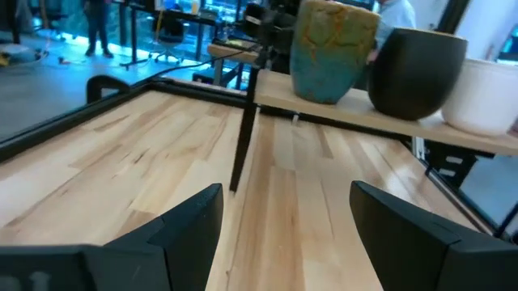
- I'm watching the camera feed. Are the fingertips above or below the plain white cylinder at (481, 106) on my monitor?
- In the photo, the fingertips are below the plain white cylinder at (481, 106).
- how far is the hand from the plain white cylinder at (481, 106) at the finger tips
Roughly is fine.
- Roughly 379 millimeters.
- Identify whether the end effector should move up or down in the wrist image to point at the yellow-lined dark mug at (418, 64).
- In the picture, up.
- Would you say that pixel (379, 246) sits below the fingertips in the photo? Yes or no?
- Yes.
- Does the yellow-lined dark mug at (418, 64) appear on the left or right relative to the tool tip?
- Right!
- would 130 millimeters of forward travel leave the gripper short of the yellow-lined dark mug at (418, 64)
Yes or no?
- yes
